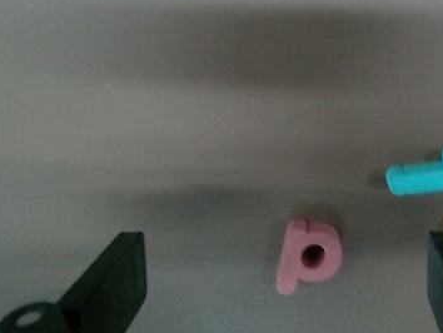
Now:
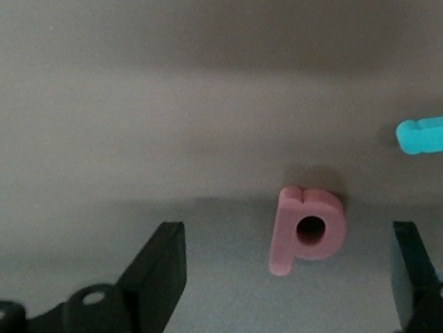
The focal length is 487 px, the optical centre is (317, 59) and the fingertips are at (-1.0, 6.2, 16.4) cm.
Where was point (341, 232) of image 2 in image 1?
[338, 258]
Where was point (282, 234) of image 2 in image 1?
[288, 259]
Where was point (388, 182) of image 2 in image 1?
[377, 216]
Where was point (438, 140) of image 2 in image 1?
[419, 184]
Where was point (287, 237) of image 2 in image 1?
[292, 261]
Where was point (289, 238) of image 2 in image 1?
[294, 263]
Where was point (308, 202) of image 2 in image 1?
[312, 232]
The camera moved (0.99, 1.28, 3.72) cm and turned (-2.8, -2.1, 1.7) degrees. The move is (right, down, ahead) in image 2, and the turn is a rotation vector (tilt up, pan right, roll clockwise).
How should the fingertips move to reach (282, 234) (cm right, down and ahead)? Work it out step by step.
Same point in image 1: (288, 259)
Lens distortion: small
With the camera's turn undone = (288, 259) rotated by (2.8, 2.1, -1.7) degrees = (312, 232)
Parallax in x = 312 - 282 = 30 px
Pixels from centre = 312 - 317 = -5 px
Depth = (focal length * move right - pixels from centre * move ahead) / parallax = (487 * 0.99 - (-5) * 3.72) / 30 = (482.13 - (-18.6)) / 30 = 500.73 / 30 = 16.7 cm
Right of the camera = (x - centre x) * depth / focal length = (282 - 317) * 16.7 / 487 = -1.2 cm
Down from the camera = (y - centre y) * depth / focal length = (234 - 59) * 16.7 / 487 = 6.0 cm
From the fingertips = (right, down, depth) - fingertips = (-1.2, 6.0, 16.7) - (-1.0, 6.2, 16.4) = (-0.2, -0.2, 0.3) cm
Is that point where the fingertips would close? yes
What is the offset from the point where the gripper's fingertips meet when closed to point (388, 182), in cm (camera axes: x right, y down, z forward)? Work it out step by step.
Same point in image 1: (377, 216)
Lens distortion: small
With the camera's turn undone = (377, 216) rotated by (2.8, 2.1, -1.7) degrees = (398, 189)
Parallax in x = 398 - 388 = 10 px
Pixels from centre = 398 - 317 = 81 px
Depth = (focal length * move right - pixels from centre * move ahead) / parallax = (487 * 0.99 - 81 * 3.72) / 10 = (482.13 - 301.32) / 10 = 180.81 / 10 = 18.1 cm
Right of the camera = (x - centre x) * depth / focal length = (388 - 317) * 18.1 / 487 = 2.6 cm
Down from the camera = (y - centre y) * depth / focal length = (182 - 59) * 18.1 / 487 = 4.6 cm
From the fingertips = (right, down, depth) - fingertips = (2.6, 4.6, 18.1) - (-1.0, 6.2, 16.4) = (3.6, -1.6, 1.7) cm
Is that point where the fingertips would close? no
